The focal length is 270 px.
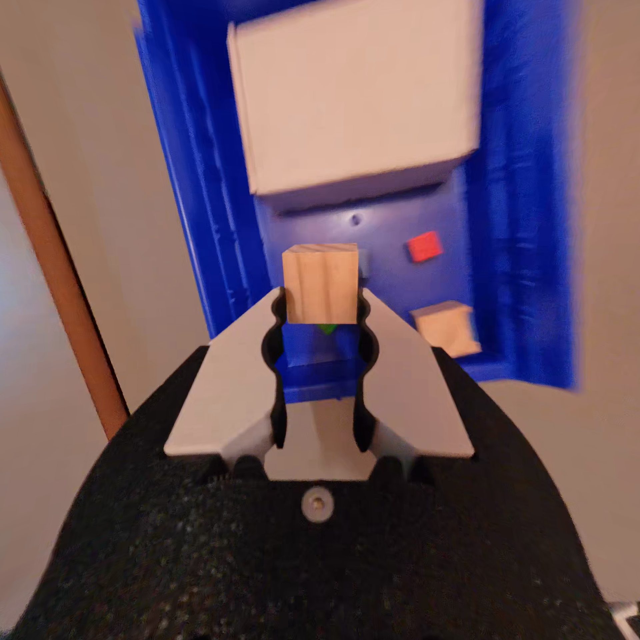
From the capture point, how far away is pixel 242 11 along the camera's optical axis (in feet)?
0.593

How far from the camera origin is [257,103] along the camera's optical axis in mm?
191

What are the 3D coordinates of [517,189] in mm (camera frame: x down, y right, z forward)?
(-80, 122, 166)

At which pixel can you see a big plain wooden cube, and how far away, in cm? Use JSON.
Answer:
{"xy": [320, 283], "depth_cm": 14.1}

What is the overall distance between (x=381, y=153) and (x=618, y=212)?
0.665 feet

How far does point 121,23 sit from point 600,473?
61.5 cm

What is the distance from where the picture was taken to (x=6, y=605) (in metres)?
0.392

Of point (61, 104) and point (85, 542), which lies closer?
point (85, 542)

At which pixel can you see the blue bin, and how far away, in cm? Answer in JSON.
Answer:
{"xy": [519, 242], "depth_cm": 17.1}

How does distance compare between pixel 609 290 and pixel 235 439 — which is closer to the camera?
pixel 235 439

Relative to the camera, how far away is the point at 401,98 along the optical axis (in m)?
0.176

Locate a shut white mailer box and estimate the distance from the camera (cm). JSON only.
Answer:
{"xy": [356, 93], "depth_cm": 18.0}

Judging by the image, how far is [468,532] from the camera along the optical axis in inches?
1.83

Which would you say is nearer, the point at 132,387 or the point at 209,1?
the point at 209,1

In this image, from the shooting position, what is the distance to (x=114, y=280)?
0.299m

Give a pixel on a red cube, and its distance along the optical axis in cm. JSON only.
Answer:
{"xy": [424, 246], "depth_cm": 22.3}

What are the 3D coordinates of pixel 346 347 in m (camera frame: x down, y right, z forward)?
(0.027, 0.026, 0.270)

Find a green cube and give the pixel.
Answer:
[327, 328]

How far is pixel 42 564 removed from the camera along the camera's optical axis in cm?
36.6

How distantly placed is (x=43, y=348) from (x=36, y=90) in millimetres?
267

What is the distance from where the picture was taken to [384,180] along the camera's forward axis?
20.6cm

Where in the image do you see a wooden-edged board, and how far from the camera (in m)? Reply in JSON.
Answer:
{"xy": [59, 270], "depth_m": 0.296}

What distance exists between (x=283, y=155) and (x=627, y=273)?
0.969 feet
